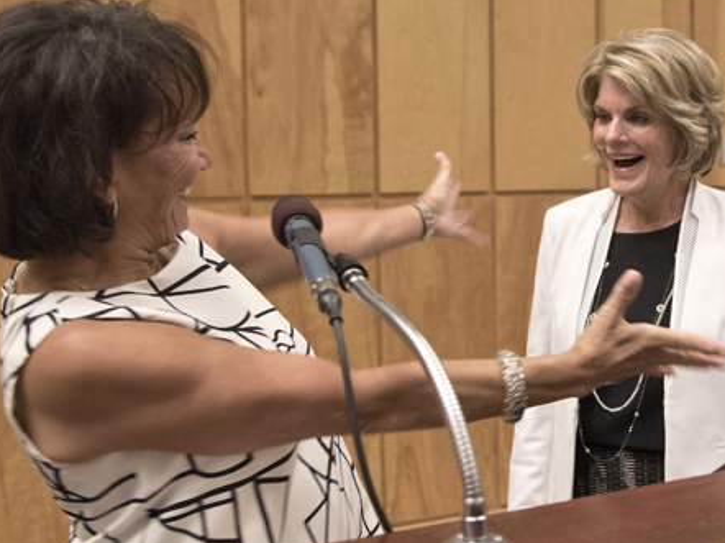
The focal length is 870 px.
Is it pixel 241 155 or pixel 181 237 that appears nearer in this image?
pixel 181 237

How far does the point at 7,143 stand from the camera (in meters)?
1.08

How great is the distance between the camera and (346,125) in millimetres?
3458

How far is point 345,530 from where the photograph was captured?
120 cm

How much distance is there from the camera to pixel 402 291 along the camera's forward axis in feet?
11.8

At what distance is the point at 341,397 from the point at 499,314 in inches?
108

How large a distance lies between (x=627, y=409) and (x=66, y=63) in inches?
56.7

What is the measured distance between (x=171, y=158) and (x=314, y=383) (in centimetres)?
38

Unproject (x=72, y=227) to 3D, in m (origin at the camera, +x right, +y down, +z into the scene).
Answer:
(-0.37, -0.06, 1.12)

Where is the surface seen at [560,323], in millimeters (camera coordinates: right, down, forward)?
(483, 128, 2100)

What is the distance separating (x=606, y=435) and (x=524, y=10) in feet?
7.50

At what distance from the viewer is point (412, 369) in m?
1.10

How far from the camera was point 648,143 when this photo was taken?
210cm

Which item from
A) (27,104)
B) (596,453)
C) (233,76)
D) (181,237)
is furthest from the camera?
(233,76)

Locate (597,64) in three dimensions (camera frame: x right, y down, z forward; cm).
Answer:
(60, -53, 220)

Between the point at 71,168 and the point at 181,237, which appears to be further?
the point at 181,237

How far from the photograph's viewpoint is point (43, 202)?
1.10 m

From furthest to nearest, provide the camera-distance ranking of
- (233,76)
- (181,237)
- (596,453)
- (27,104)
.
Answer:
(233,76), (596,453), (181,237), (27,104)

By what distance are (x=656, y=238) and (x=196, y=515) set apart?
1436 millimetres

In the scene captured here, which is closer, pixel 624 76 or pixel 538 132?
pixel 624 76

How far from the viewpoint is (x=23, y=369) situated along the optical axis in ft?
3.45

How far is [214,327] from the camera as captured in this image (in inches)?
46.2

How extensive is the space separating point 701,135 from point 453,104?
166 centimetres
